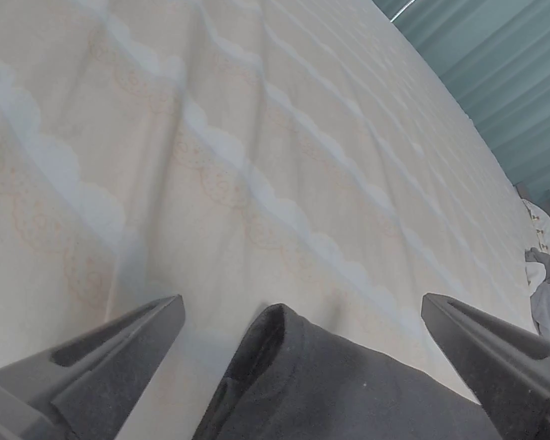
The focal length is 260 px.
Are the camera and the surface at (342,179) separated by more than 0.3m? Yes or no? No.
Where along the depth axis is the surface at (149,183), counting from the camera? 0.108m.
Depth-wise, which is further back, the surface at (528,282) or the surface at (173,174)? The surface at (528,282).
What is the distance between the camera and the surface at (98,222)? 0.092m.
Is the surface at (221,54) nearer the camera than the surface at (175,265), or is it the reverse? The surface at (175,265).
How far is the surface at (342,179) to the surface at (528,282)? 0.612m.
